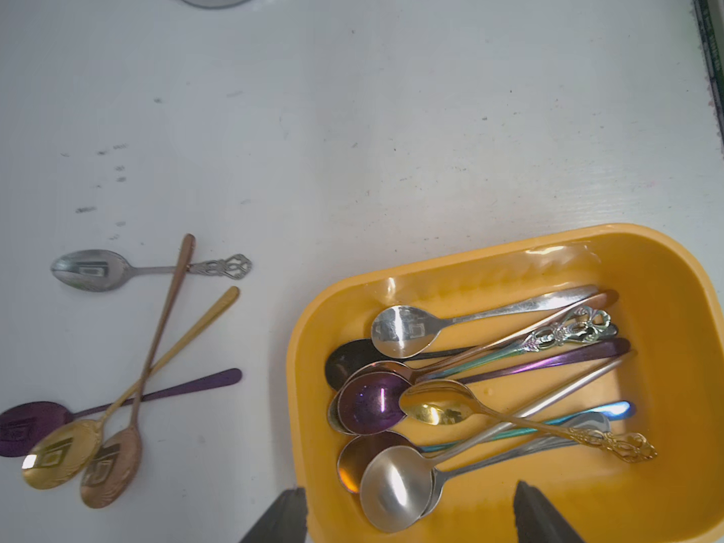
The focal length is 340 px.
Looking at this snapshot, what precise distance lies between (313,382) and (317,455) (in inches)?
1.64

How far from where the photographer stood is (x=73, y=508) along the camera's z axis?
28.9cm

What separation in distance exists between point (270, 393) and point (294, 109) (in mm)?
231

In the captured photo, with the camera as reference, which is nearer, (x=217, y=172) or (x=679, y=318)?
(x=679, y=318)

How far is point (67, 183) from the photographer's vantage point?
351 millimetres

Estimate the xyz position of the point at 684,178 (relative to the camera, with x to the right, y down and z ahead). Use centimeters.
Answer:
(24.2, -6.5, 24.2)

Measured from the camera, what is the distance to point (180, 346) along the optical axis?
0.295 meters

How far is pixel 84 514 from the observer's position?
286mm

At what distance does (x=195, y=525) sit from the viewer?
265 mm

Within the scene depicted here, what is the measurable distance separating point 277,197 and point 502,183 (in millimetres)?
187

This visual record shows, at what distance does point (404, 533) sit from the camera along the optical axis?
207 millimetres

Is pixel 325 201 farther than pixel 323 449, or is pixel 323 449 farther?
pixel 325 201

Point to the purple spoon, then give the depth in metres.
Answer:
(23, 428), 0.292 metres

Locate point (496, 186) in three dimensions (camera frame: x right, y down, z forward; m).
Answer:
(0.109, -0.062, 0.268)

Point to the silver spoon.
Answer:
(89, 268)

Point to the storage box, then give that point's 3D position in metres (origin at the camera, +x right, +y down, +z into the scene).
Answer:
(698, 272), at (0.181, 0.000, 0.170)

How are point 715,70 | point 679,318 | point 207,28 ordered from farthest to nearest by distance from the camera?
point 207,28
point 715,70
point 679,318

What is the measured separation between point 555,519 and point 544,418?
182mm

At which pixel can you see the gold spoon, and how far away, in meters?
(440, 412), 0.220 meters

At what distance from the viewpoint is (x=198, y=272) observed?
305 millimetres

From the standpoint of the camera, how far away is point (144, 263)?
0.318m
